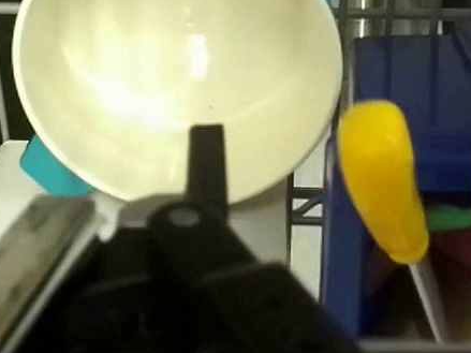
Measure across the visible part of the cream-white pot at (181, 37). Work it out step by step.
Physical span ~ 12.4 cm
Edge pixels: (13, 37), (342, 59)
Span in the image = sqrt((342 - 13)**2 + (59 - 37)**2) = 330 px
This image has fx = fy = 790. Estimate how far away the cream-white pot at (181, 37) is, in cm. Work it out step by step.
Depth = focal length * physical span / span in the image = 790 * 12.4 / 330 = 29.7 cm
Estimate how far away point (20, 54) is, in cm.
29.9
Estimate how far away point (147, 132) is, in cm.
33.2
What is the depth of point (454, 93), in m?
0.28
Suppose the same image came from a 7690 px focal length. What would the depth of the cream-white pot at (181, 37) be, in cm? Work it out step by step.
Depth = focal length * physical span / span in the image = 7690 * 12.4 / 330 = 289.0 cm
